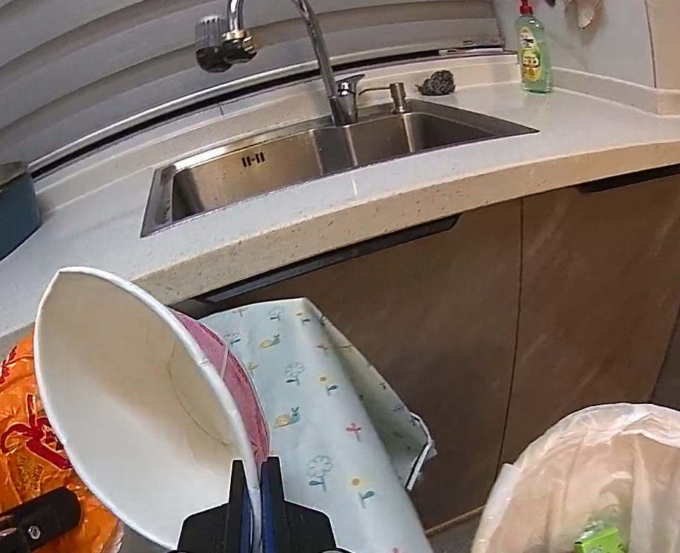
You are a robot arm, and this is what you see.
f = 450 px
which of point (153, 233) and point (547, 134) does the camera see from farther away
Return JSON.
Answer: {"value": "point (547, 134)"}
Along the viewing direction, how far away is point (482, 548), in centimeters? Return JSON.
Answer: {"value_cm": 21.3}
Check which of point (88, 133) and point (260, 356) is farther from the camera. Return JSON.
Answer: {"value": "point (88, 133)"}
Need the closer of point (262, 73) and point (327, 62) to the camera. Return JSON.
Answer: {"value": "point (327, 62)"}
